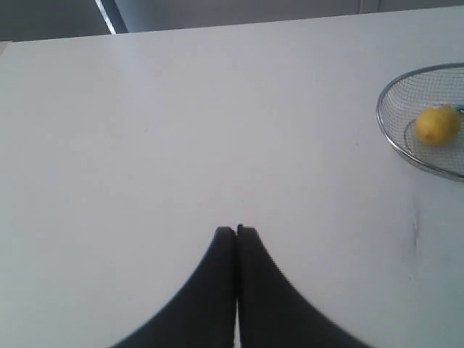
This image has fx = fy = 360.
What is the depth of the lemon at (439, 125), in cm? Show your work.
Actual size ≈ 5.6 cm
Edge pixels: (439, 106), (439, 146)
Size in the image = 146 - 106 = 40 px
Depth = focal length × actual size / size in the image = 360 × 5.6 / 40 = 50.4 cm
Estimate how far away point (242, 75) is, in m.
0.695
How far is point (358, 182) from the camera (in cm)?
53.2
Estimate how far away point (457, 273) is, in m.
0.438
